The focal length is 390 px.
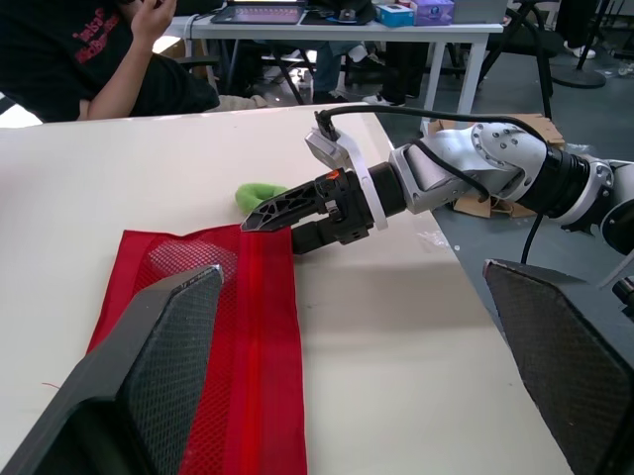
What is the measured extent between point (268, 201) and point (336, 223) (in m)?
0.061

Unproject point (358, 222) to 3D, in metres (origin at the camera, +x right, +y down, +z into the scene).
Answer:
(0.033, -0.015, 0.330)

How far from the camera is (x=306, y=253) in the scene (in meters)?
0.395

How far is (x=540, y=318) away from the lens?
3.08 inches

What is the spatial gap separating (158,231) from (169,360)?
381mm

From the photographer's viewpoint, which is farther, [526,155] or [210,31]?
[210,31]

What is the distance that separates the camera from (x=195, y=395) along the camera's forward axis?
8.0cm

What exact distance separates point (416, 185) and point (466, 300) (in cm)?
11.8

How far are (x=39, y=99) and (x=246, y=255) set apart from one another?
2.538ft

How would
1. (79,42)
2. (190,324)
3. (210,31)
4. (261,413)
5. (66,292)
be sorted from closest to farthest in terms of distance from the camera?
1. (190,324)
2. (261,413)
3. (66,292)
4. (79,42)
5. (210,31)

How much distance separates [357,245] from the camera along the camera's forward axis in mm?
403

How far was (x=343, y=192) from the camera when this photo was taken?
12.73 inches

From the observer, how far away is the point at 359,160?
324 mm

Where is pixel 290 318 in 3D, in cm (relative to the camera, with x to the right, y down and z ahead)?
(-2.4, 6.6, 32.6)

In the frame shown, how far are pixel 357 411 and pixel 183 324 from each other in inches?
9.25

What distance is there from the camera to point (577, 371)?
0.067 meters

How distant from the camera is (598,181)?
1.062 ft

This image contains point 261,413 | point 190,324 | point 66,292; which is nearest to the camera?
point 190,324

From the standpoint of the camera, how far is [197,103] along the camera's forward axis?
1056mm

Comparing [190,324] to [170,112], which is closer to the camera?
[190,324]

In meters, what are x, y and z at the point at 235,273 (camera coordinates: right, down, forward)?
(-0.076, 0.031, 0.355)

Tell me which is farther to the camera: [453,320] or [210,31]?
[210,31]

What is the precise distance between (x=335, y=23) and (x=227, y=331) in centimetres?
116.7
